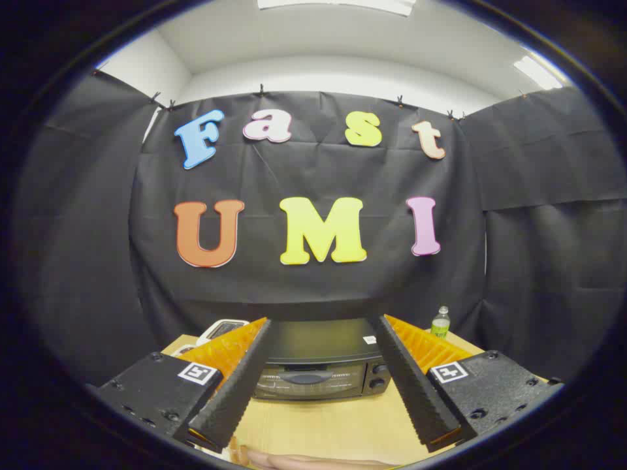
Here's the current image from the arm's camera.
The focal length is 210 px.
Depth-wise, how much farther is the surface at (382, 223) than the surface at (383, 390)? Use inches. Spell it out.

twenty-one inches

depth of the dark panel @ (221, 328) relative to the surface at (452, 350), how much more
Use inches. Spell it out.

seventeen inches

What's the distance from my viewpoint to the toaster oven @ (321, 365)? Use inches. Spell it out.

thirteen inches

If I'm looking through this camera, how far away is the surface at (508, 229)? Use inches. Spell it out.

twenty-eight inches

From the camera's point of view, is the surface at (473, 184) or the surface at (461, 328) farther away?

the surface at (473, 184)

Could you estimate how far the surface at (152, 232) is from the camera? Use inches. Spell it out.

twenty-eight inches

